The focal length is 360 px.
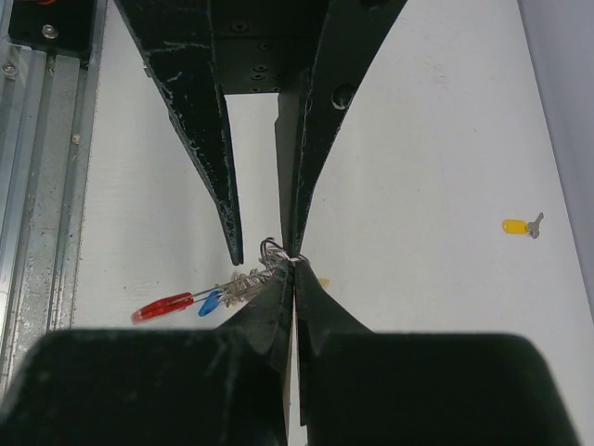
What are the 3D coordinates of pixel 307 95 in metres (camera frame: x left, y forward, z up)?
(-0.003, 0.114, 0.041)

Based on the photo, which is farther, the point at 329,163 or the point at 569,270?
the point at 569,270

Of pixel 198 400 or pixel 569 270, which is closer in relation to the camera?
pixel 198 400

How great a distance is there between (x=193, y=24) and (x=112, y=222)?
0.991 feet

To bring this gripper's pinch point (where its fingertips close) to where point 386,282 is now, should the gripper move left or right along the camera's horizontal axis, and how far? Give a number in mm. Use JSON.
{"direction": "right", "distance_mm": 108}

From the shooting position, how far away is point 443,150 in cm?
52.9

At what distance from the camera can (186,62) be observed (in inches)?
3.84

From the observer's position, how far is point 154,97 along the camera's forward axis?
39.2 centimetres

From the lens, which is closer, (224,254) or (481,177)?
(224,254)

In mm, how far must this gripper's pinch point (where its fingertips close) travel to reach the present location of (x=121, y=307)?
250

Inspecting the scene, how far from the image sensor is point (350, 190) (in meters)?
0.453

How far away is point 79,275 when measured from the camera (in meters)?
0.325

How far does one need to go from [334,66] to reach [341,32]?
1.1cm

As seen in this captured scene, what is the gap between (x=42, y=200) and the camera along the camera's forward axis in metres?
0.331

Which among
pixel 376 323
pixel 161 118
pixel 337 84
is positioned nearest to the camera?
pixel 337 84

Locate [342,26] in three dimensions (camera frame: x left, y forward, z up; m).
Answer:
(-0.012, 0.097, 0.054)

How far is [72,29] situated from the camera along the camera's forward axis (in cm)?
37.2

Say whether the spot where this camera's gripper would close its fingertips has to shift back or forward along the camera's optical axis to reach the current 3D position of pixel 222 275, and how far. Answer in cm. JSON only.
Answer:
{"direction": "forward", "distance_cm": 22.1}

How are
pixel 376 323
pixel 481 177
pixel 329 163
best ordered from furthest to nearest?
pixel 481 177 > pixel 329 163 > pixel 376 323

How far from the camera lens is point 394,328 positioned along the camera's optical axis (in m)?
0.426

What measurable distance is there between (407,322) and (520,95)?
1.565 feet

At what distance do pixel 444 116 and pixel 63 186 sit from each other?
50.8 centimetres

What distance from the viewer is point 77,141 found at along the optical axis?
1.164 feet

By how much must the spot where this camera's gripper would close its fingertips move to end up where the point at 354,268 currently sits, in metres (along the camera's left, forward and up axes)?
(-0.067, 0.277, -0.033)

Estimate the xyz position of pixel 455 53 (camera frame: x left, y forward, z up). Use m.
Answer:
(-0.262, 0.597, 0.287)

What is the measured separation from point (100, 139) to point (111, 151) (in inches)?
0.64

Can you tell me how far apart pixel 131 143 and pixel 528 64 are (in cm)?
70.4
